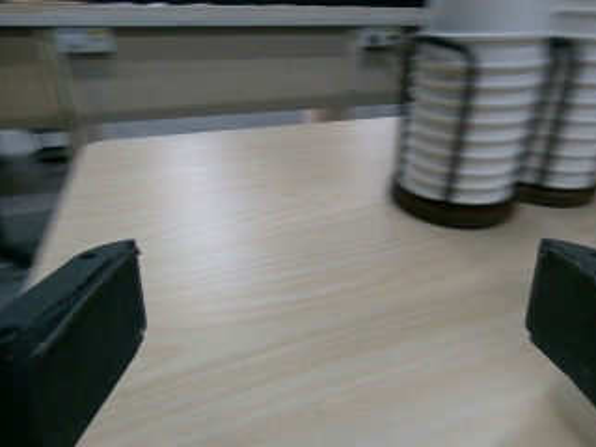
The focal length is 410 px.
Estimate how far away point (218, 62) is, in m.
1.62
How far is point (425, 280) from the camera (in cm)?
26.2
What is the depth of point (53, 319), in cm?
6.1
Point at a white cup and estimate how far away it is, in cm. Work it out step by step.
Pixel: (494, 19)
Endpoints: (429, 16), (548, 16)
Apparent size = 548 - 429 = 119 px
True size: about 7.4 cm
Distance = focal length * true size / apparent size = 410 * 7.4 / 119 = 25.5 cm
